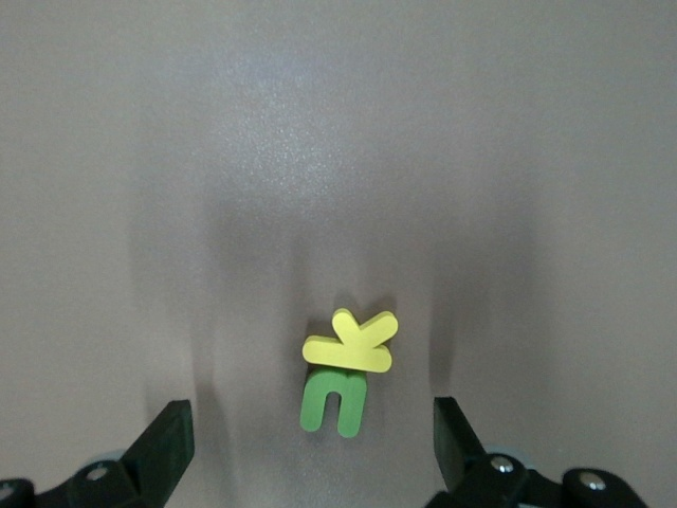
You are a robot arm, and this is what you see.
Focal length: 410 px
(1) So is the point at (47, 247) further from the camera than 8.6cm, would you say? Yes or no?
Solution: yes
(2) Guess how far the point at (565, 62) is from the lens. Reply in plain English.
Solution: Close to 15.1cm.
(3) Say the depth of the point at (534, 57). Reply in plain English.
Solution: Roughly 15.1cm from the viewpoint.
(4) Kindly provide the distance between the point at (317, 262) and the point at (599, 188). Reply in plain English.
Solution: It comes to 11.1cm.
(5) I want to know how far the point at (169, 405) is from the camera. Reply in plain English.
Solution: It's roughly 13.9cm from the lens.
(6) How far back from the lens is the point at (177, 305)? Reply in plain English.
Solution: It's about 15.8cm away.
(7) Does the gap between the lens and the point at (599, 188) exceed 30cm? Yes or no?
Solution: no
(8) Estimate how far from the lens the point at (317, 262) is. Reply in plain English.
Solution: Maybe 15.6cm.
